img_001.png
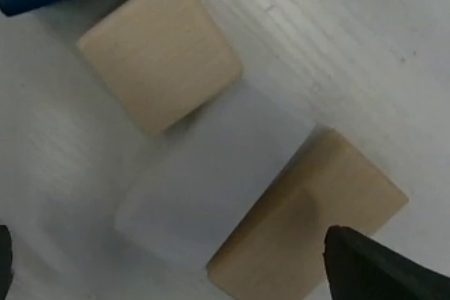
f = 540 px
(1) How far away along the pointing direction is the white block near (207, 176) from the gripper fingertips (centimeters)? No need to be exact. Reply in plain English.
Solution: Approximately 1 cm.
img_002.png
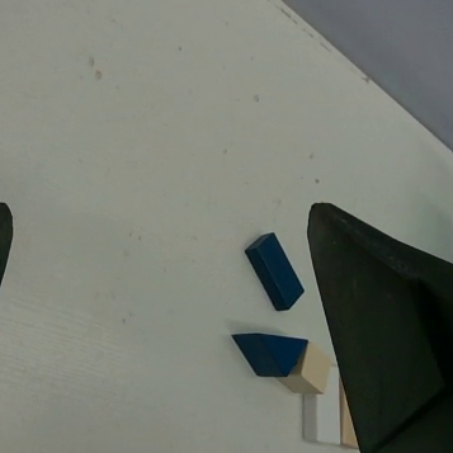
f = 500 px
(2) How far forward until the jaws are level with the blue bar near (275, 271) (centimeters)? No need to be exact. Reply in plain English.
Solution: 12 cm.
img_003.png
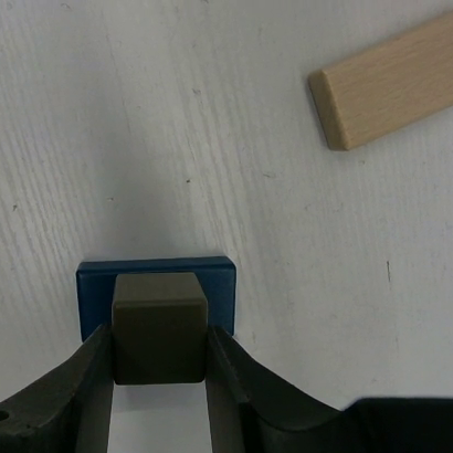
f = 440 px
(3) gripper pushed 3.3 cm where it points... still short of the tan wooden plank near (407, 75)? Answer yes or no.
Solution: Yes
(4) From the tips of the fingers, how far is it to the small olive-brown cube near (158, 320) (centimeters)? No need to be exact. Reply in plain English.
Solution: 2 cm from the fingertips.
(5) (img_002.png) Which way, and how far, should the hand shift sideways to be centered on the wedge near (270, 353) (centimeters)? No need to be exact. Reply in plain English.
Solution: 7 cm right, more or less.
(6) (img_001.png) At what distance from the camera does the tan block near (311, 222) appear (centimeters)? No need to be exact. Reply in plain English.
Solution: Somewhere near 14 cm.
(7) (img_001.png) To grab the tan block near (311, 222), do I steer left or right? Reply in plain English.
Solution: Looks like right.
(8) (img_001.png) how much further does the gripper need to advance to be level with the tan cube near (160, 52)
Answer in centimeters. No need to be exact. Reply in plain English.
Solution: I'd say 2 cm.
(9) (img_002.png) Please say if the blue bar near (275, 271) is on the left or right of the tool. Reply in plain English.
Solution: Right, that's it.
